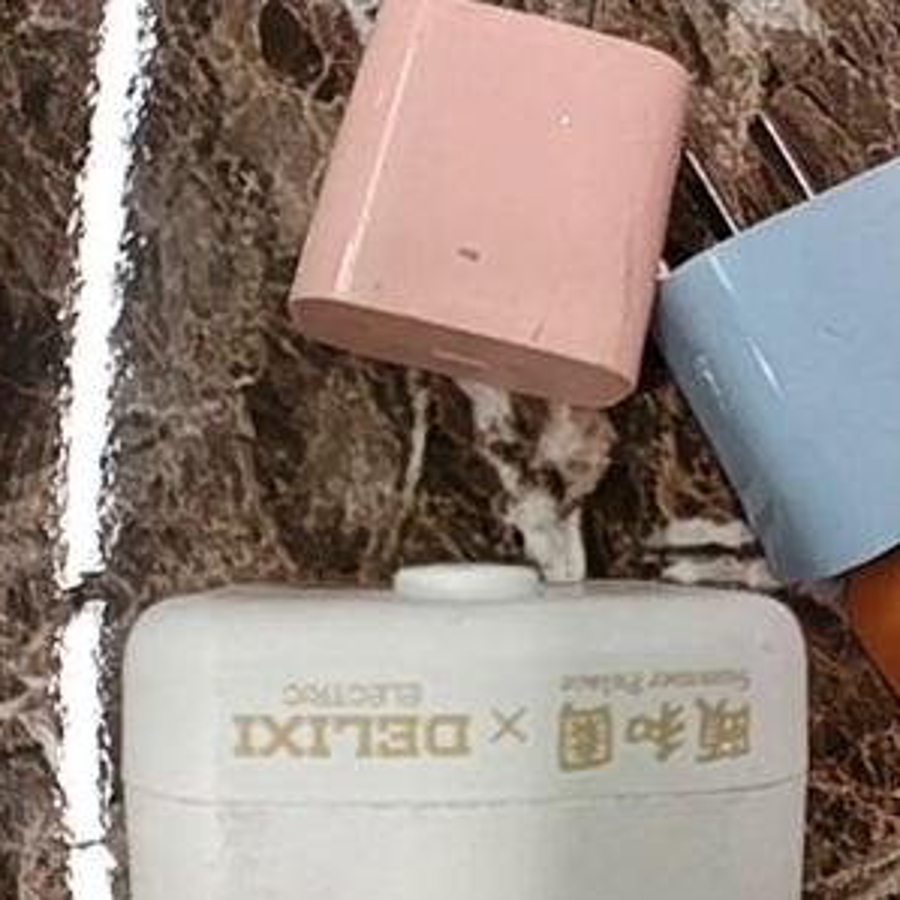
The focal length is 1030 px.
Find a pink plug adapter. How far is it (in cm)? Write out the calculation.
Position in the image: (489, 224)
Edges: (333, 158), (664, 237)
Span in the image = √((664 - 333)² + (237 - 158)²) = 340 px
Physical span ≈ 4.0 cm
Depth = focal length · physical span / span in the image = 1030 · 4.0 / 340 = 12.1 cm
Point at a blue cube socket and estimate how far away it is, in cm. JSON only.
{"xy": [838, 344], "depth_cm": 11.7}
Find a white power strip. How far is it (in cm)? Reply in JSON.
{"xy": [462, 826], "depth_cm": 7.4}
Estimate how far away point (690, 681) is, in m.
0.077
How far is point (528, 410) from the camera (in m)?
0.140
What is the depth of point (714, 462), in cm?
14.2
